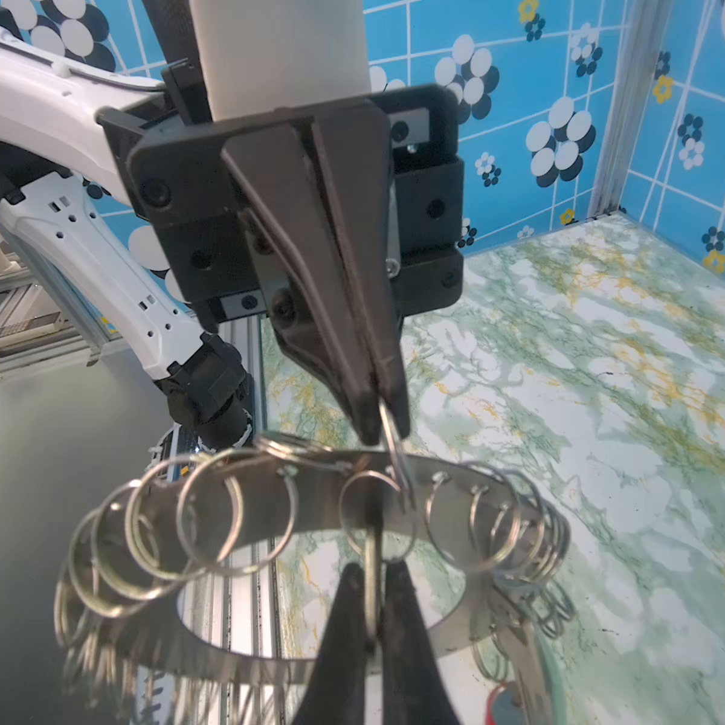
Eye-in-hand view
Can you tell me the distance from the gripper's fingers to the red tag at (492, 699) in mm? Number only.
329
